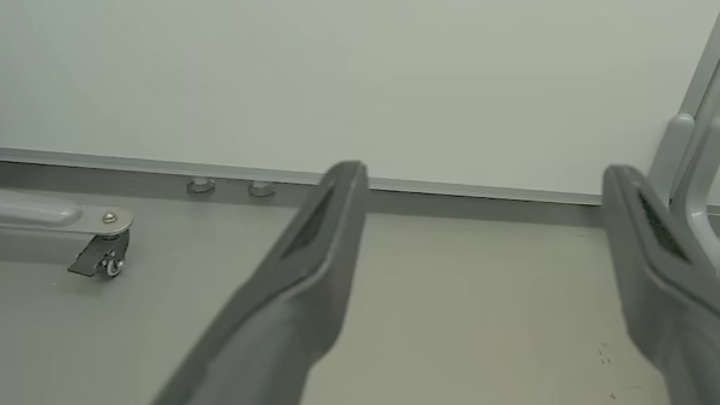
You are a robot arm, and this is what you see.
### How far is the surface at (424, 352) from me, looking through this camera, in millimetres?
760

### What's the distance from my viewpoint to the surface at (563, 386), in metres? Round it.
0.72

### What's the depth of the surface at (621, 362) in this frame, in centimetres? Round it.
76

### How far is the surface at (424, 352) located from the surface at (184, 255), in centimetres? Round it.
36

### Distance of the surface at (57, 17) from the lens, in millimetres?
785

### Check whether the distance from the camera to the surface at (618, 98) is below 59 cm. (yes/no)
No.

